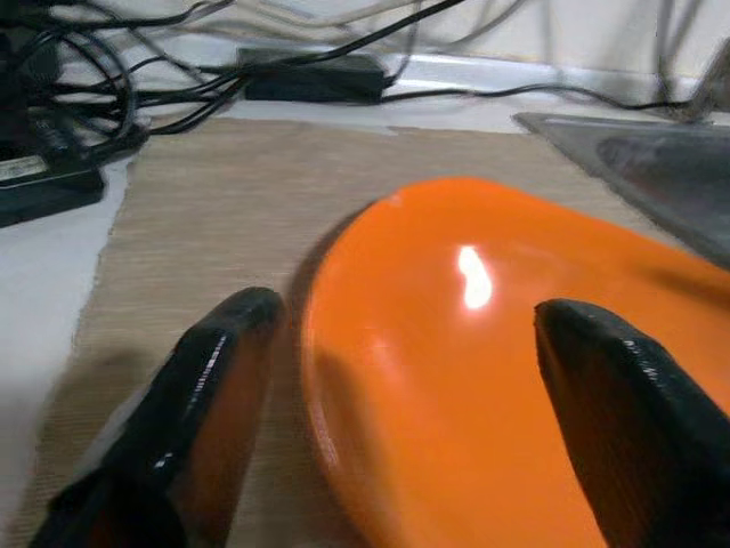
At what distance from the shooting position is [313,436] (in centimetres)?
13.5

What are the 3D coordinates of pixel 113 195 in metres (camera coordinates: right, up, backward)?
(-0.140, 0.046, -0.255)

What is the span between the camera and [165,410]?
6.1cm

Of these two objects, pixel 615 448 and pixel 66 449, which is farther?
pixel 66 449

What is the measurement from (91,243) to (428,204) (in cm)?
17.2

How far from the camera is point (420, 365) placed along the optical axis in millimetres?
173

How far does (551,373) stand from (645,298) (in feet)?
0.56

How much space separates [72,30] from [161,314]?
0.20m

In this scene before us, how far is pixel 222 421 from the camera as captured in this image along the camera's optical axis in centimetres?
6.7

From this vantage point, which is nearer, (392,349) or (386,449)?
(386,449)

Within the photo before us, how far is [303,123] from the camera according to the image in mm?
368

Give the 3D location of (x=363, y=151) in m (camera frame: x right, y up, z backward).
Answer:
(-0.002, 0.094, -0.341)

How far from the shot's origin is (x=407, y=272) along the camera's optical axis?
21.5 cm

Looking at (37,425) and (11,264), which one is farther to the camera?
(11,264)

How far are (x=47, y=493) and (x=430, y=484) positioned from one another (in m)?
0.11

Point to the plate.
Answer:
[480,344]

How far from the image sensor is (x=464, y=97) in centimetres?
49.4

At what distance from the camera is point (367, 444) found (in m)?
0.14
